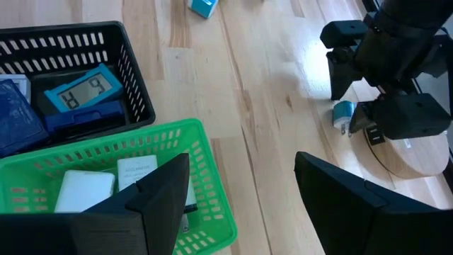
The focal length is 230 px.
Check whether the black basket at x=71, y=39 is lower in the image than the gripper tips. No.
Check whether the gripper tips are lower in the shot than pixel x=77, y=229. No.
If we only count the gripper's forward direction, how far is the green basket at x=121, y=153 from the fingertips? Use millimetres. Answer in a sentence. Along the tool axis, the green basket at x=121, y=153 sits beyond the tool tip by 90 mm.
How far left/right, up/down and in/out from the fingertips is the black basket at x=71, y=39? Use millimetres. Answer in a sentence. The displacement from the fingertips to the black basket at x=71, y=39 in the end-effector frame is 157 mm to the left, 56 mm up and 135 mm forward.
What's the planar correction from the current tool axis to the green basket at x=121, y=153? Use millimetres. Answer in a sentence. The gripper should go 105 mm to the left and 41 mm down.
